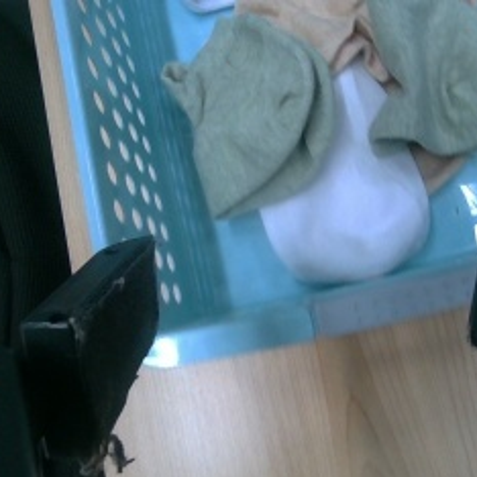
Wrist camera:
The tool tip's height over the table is 111 millimeters.
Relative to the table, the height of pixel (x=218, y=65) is 38 millimeters.
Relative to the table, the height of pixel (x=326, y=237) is 23 millimeters.
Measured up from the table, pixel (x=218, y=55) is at 39 millimeters.
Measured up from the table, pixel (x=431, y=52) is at 29 millimeters.
